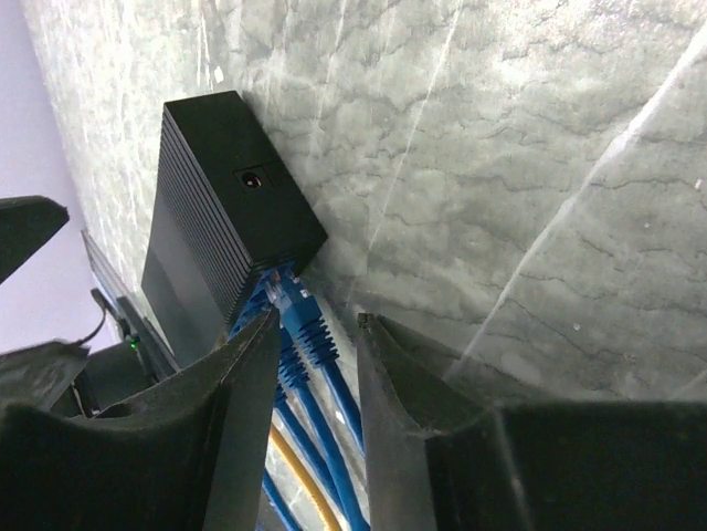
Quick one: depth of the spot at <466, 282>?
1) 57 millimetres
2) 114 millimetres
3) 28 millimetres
2)
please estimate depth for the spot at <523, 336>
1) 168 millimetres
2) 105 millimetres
2)
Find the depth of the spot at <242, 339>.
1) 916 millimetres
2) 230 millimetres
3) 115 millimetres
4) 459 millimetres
3)
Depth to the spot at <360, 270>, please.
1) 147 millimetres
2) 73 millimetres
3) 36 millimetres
1)
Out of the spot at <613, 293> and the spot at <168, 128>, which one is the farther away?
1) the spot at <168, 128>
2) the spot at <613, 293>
1)
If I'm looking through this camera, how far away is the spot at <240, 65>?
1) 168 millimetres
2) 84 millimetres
1)
